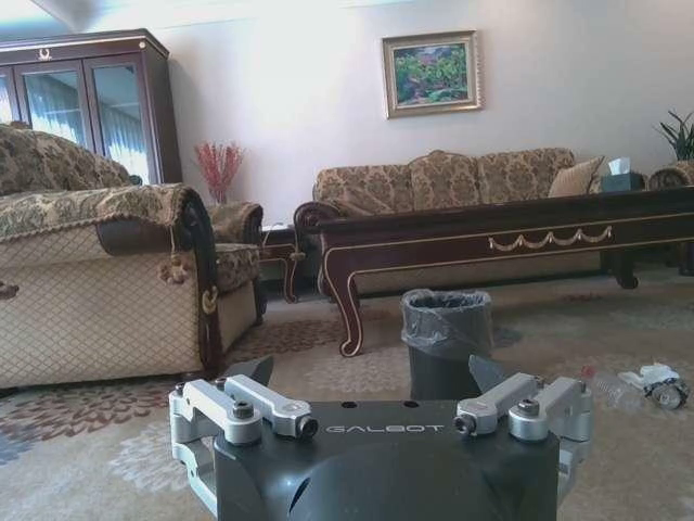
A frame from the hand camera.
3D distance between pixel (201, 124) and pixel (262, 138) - 53cm
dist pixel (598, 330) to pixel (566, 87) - 277cm
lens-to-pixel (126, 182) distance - 214cm
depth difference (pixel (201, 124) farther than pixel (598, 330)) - 199cm
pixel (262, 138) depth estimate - 361cm
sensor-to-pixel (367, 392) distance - 123cm
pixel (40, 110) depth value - 322cm
